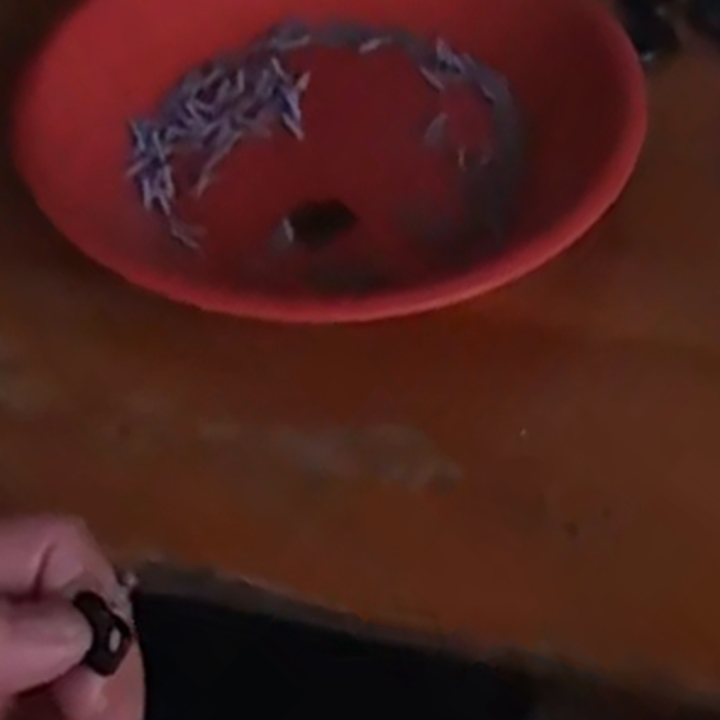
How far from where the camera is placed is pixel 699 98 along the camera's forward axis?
0.480m

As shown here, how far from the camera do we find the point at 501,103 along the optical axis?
1.582 ft

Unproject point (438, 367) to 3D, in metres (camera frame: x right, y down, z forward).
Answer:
(0.022, 0.002, 0.399)

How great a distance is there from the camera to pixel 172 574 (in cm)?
37.6

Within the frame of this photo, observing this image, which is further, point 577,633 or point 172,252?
point 172,252

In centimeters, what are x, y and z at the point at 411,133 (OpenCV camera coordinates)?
(1.7, -7.6, 47.5)

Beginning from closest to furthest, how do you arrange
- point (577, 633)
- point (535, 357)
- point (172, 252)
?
point (577, 633) < point (535, 357) < point (172, 252)

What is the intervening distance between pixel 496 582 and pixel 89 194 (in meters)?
0.187

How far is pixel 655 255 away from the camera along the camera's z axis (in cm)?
42.6

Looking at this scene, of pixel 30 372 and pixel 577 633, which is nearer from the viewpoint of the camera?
pixel 577 633

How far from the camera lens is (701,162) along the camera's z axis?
458mm

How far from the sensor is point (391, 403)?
1.299 feet

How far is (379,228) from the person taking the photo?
0.442 meters

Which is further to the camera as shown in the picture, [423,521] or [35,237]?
[35,237]

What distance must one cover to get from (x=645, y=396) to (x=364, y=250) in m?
0.101

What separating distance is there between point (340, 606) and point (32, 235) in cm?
15.8

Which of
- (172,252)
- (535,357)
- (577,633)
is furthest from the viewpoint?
(172,252)

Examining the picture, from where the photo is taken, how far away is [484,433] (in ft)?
1.284

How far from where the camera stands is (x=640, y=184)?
17.76 inches

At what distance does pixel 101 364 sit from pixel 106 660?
144mm

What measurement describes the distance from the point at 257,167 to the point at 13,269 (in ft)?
0.288

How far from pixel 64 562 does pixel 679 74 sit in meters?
0.294

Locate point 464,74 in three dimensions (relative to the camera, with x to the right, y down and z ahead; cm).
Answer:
(3.7, -10.0, 49.7)
